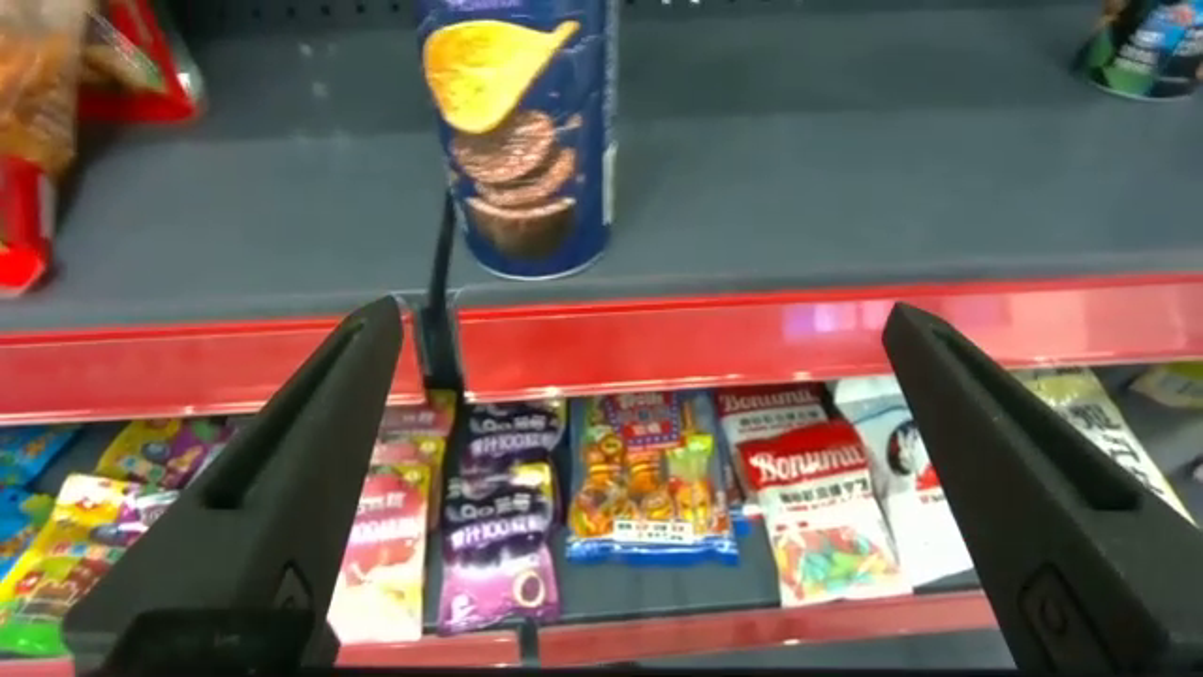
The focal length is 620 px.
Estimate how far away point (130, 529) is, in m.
0.617
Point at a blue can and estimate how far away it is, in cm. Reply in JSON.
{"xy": [517, 130], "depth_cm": 21.0}
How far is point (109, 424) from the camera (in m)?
0.709
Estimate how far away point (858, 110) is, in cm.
35.4
